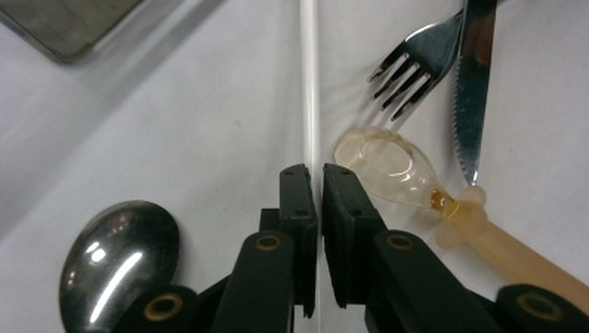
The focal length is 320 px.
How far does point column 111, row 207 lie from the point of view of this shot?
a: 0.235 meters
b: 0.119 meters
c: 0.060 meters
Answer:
b
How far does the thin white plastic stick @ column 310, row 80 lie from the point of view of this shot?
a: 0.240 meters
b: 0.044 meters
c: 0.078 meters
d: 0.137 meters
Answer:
d
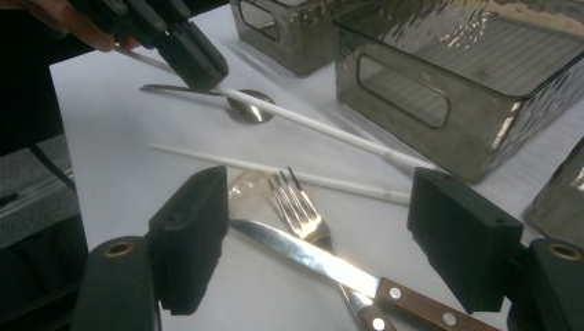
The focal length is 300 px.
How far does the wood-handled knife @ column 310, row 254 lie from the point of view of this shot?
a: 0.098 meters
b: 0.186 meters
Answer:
b
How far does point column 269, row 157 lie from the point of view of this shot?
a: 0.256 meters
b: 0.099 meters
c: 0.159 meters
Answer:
a
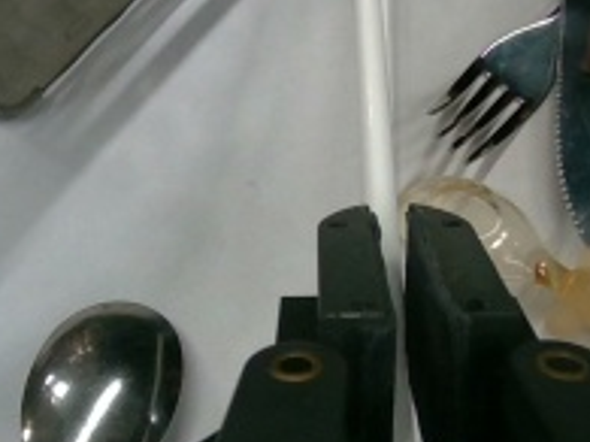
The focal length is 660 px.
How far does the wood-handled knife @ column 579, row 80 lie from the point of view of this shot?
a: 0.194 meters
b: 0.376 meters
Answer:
a
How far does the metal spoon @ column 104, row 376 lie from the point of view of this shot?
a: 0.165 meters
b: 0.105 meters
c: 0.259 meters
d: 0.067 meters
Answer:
a
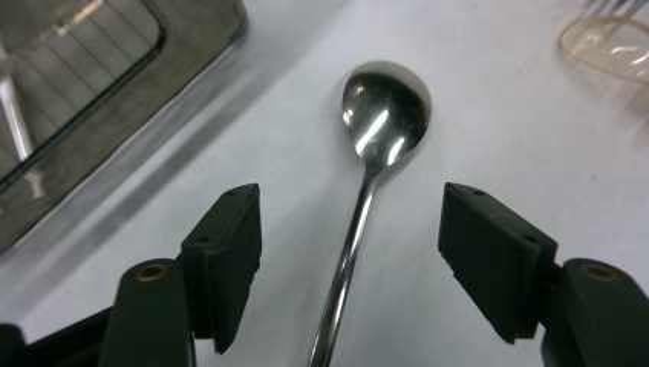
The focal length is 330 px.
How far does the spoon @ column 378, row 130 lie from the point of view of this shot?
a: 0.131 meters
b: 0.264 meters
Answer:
a
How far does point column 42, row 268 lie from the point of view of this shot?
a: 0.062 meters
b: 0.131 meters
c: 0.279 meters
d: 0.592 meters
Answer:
b
